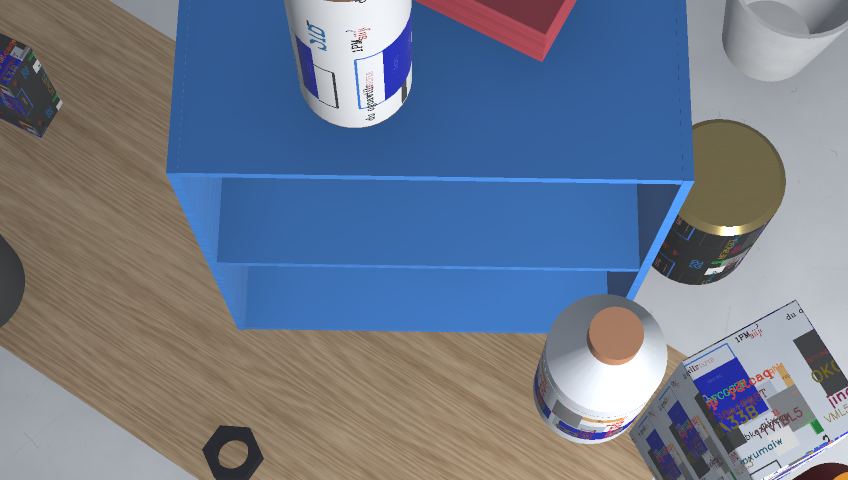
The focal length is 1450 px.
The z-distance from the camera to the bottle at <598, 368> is 0.81 meters.
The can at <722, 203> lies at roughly 0.85 meters from the camera.
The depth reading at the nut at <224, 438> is 0.90 meters.
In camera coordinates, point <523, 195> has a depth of 0.82 meters.
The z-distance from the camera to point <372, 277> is 0.95 meters.
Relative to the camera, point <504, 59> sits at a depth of 0.69 meters.
